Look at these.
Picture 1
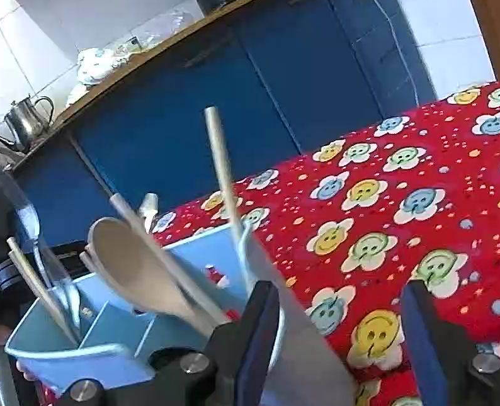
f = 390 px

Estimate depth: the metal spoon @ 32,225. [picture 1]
0.227 m
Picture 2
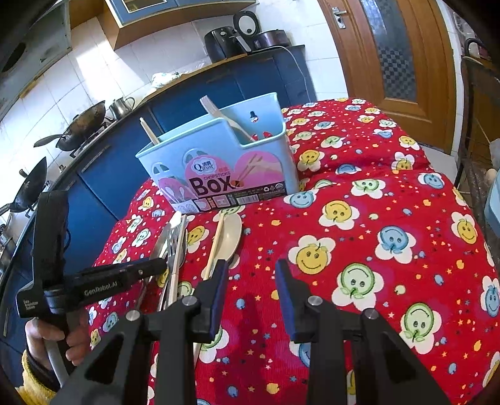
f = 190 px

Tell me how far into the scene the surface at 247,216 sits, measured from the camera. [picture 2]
0.212 m
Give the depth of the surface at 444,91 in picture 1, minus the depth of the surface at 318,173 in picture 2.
1.149 m
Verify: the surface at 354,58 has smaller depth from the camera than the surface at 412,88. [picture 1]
yes
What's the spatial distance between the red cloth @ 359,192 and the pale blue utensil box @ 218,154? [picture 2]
0.151 m
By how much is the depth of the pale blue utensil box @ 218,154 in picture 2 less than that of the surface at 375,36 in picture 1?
0.997 m
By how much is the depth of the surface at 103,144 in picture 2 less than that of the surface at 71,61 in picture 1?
0.577 m
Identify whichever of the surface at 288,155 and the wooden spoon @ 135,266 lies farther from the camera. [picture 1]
the surface at 288,155
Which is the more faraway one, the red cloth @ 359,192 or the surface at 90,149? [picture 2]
the surface at 90,149
